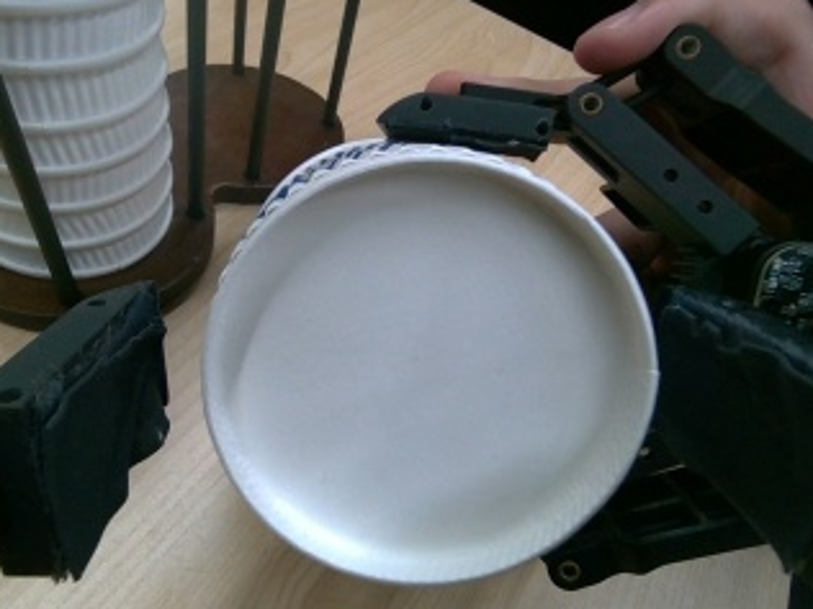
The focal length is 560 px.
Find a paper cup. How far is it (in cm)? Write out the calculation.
Position in the image: (433, 366)
Endpoints: (321, 558), (534, 176)
Size in pixels = √((534 - 321)² + (558 - 176)²) = 437 px
Physical size ≈ 6.7 cm
Distance from the camera = focal length · physical size / size in pixels = 560 · 6.7 / 437 = 8.6 cm
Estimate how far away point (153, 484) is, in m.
0.179
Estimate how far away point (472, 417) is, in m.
0.089
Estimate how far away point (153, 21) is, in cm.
16.4
